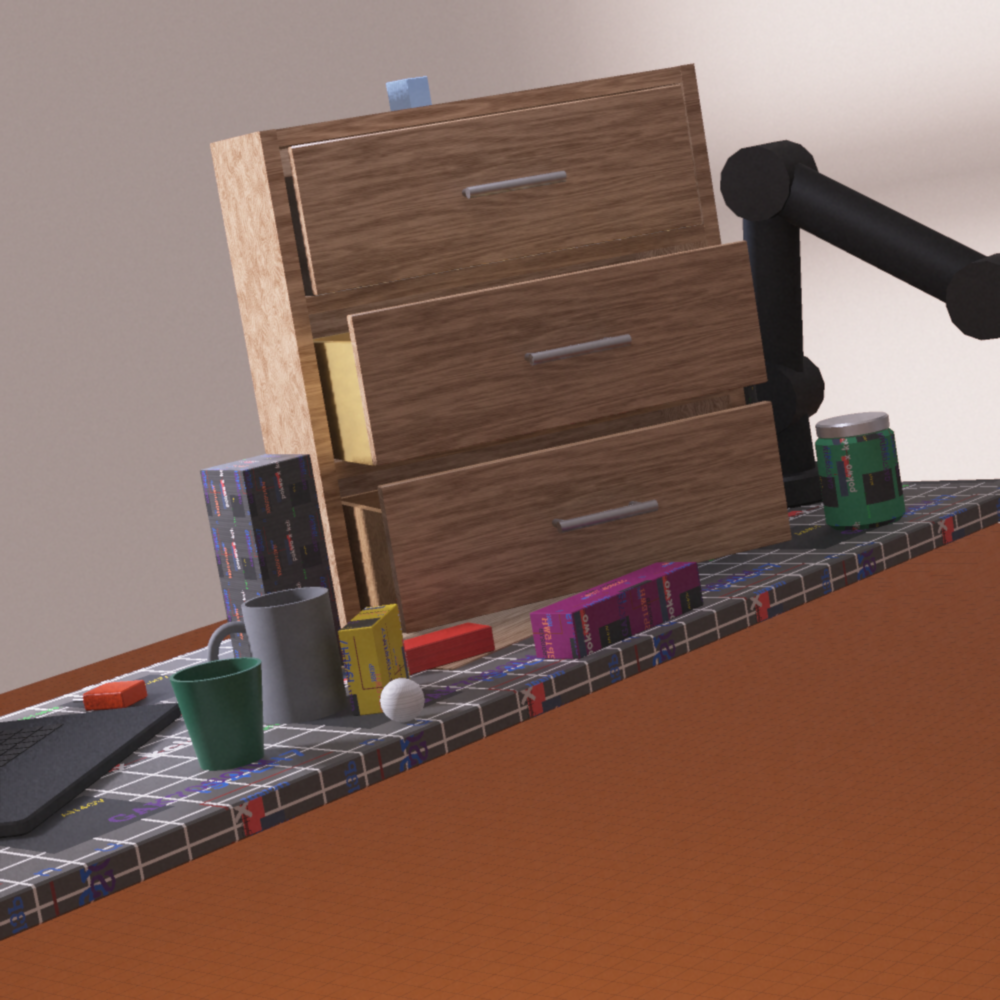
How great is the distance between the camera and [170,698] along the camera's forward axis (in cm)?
216.9

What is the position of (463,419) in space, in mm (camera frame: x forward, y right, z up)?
(2194, -34, 74)

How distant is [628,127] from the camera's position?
233.2cm

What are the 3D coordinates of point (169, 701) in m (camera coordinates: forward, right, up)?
(2.157, -0.299, -0.182)

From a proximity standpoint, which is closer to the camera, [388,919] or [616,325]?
[616,325]

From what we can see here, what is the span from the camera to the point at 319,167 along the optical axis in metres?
2.213

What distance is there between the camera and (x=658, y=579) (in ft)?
7.010

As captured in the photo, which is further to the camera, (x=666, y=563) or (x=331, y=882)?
(x=331, y=882)

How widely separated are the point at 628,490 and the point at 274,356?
0.366 metres

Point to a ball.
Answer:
(402,700)

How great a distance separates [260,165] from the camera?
221.8 cm

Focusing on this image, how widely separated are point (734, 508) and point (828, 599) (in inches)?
168.90

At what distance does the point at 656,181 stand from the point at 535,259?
0.147 m

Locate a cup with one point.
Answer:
(223, 711)

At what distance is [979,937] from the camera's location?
3.796 m

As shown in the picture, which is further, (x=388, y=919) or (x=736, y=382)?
(x=388, y=919)

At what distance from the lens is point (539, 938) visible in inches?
163.09

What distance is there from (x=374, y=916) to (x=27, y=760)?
2.527 m

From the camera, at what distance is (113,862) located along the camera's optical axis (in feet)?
5.496
